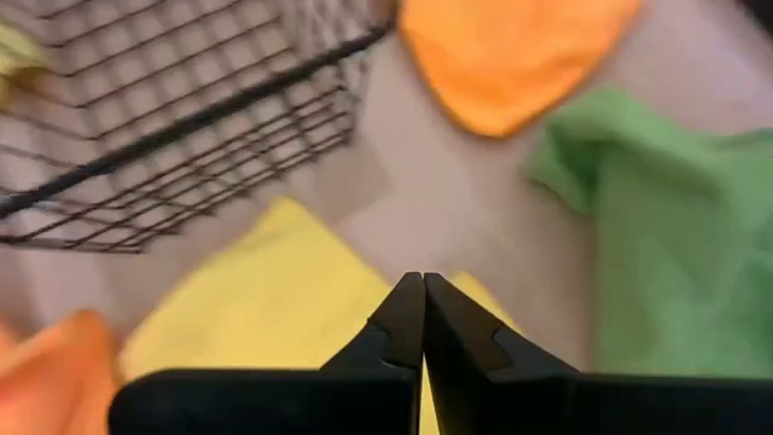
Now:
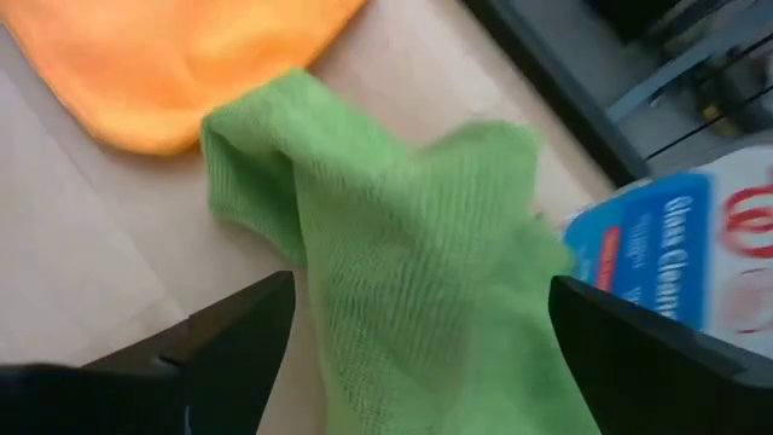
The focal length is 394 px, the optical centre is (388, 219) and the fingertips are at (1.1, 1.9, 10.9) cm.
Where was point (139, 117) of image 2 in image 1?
[482, 113]
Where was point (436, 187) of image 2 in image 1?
[738, 169]
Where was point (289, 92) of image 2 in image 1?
[613, 101]
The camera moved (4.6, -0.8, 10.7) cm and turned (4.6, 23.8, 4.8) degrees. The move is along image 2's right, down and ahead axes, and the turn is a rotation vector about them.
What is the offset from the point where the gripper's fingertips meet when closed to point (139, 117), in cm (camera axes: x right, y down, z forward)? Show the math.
Same point in image 1: (482, 113)
Lens distortion: small
With the camera's turn undone = (482, 113) rotated by (-4.6, -23.8, -4.8) degrees = (308, 147)
Parallax in x = 308 − 139 = 169 px
Pixels from centre = 308 − 388 = -80 px
Depth = (focal length × move right − pixels from centre × move ahead) ÷ parallax = (394 × 4.6 − (-80) × 10.7) ÷ 169 = (1812.4 − (-856)) ÷ 169 = 2668.4 ÷ 169 = 15.8 cm
Right of the camera = (x − centre x) × depth ÷ focal length = (139 − 388) × 15.8 ÷ 394 = -10.0 cm
Down from the camera = (y − centre y) × depth ÷ focal length = (117 − 219) × 15.8 ÷ 394 = -4.1 cm
From the fingertips = (right, down, depth) − fingertips = (-10.0, -4.1, 15.8) − (1.1, 1.9, 10.9) = (-11.1, -6.0, 4.9) cm
Between the fingers? no
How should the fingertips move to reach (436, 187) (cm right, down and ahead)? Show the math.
Same point in image 1: (738, 169)
Lens distortion: too large to triangulate
Depth by eye ≈ 11.1 cm
Right of the camera = (x − centre x) × depth ÷ focal length = (436 − 388) × 11.1 ÷ 394 = 1.4 cm
Down from the camera = (y − centre y) × depth ÷ focal length = (187 − 219) × 11.1 ÷ 394 = -0.9 cm
From the fingertips = (right, down, depth) − fingertips = (1.4, -0.9, 11.1) − (1.1, 1.9, 10.9) = (0.3, -2.8, 0.2) cm
Between the fingers? no
